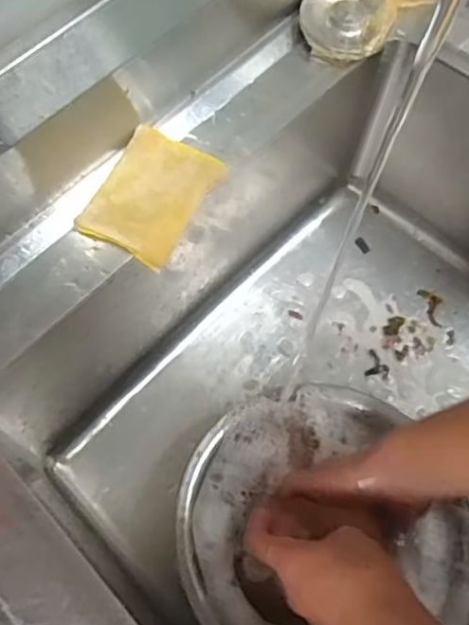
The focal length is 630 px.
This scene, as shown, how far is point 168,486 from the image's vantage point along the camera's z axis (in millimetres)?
682

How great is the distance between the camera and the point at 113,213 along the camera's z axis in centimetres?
49.6

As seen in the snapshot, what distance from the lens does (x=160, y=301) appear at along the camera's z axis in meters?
0.62

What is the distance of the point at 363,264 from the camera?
765 mm

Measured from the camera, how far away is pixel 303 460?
24.22 inches

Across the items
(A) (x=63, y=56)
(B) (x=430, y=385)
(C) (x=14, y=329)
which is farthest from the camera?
(B) (x=430, y=385)

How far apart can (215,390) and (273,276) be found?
0.495ft

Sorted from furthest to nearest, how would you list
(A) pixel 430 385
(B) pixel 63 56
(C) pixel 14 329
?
(A) pixel 430 385 > (C) pixel 14 329 > (B) pixel 63 56

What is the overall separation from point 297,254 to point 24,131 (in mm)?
420

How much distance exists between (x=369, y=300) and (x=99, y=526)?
385mm

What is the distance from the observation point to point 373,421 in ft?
2.04

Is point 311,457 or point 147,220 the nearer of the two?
point 147,220

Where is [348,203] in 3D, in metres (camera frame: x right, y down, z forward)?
(0.135, -0.138, 0.787)

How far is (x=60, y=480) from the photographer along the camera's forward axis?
2.114 ft

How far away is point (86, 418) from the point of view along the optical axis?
0.68 metres

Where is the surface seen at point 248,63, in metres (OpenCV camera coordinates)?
(0.011, -0.228, 0.562)

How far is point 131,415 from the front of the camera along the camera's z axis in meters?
0.69

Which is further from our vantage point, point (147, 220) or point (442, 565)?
point (442, 565)

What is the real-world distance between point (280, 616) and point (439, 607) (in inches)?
5.08

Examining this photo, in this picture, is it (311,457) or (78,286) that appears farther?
(311,457)

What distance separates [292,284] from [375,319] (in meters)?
0.10

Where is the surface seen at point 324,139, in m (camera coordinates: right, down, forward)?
(0.104, -0.209, 0.753)

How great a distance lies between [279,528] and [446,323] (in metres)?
0.34
